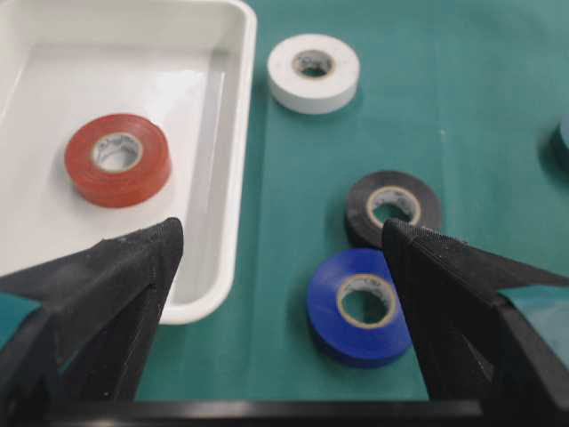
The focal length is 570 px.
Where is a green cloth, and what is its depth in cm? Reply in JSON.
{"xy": [460, 101], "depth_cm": 47.6}
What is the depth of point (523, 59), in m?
0.505
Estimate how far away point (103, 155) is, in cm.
42.4
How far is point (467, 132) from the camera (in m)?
0.458
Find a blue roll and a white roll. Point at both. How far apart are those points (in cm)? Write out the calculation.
Blue roll: at (360, 344), depth ≈ 33.9 cm
White roll: at (313, 67), depth ≈ 49.3 cm
Gap in the image plane ≈ 20.6 cm
Depth gap = 49.3 − 33.9 = 15.4 cm
Straight-line distance = √(gap in the image plane² + depth gap²) = √(20.6² + 15.4²) = 25.7 cm
